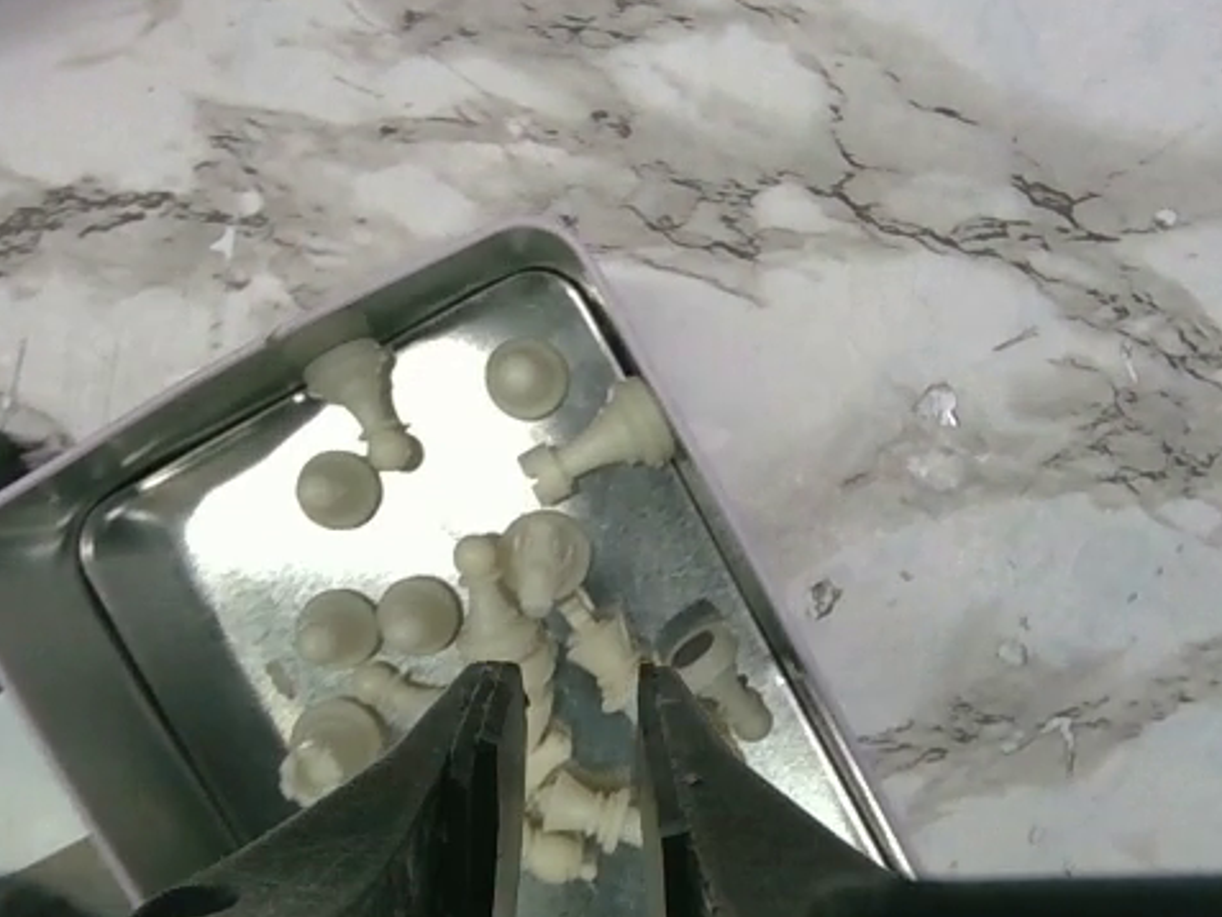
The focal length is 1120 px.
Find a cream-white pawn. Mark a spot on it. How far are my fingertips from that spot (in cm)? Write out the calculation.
Where the fingertips would meet: pixel (576, 688), depth: about 14.9 cm
Cream-white pawn: pixel (628, 436), depth: about 20.7 cm
Forward = object depth - fingertip depth = 20.7 - 14.9 = 5.8 cm
Right of the fingertips: about 0.8 cm
Down from the fingertips: about -3.9 cm
Distance = sqrt(forward^2 + right^2 + down^2) = sqrt(5.8^2 + 0.8^2 + (-3.9)^2) = 7.0 cm
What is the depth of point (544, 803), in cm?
21.9
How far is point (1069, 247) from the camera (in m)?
0.225
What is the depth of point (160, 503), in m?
0.219
